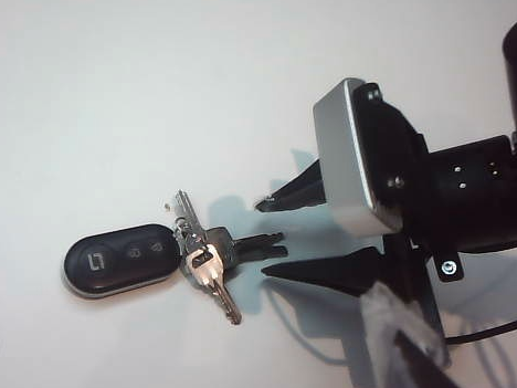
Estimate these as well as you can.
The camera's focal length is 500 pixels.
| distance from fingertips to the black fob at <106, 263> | 19.8 centimeters. |
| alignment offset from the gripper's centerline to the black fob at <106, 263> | 6.0 centimeters left / 11.9 centimeters down. |
